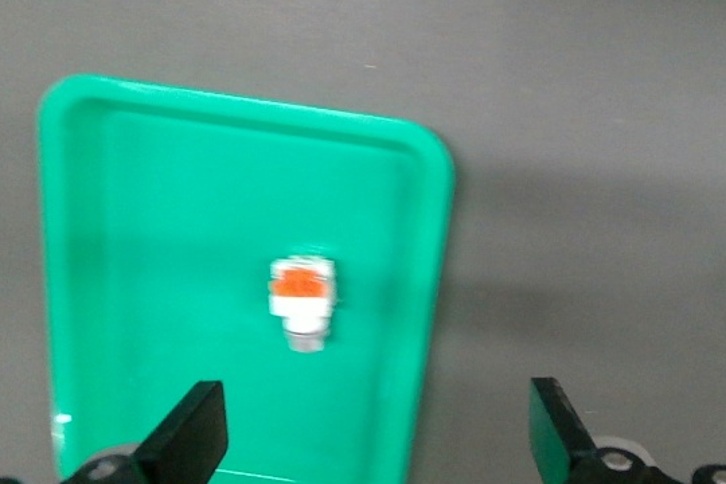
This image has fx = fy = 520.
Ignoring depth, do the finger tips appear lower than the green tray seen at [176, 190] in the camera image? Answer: yes
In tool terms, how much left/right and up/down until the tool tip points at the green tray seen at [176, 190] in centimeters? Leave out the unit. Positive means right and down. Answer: [-15.5, -6.3]
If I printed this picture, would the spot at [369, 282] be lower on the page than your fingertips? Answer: no
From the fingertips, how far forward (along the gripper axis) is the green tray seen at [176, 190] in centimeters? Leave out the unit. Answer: 20.5
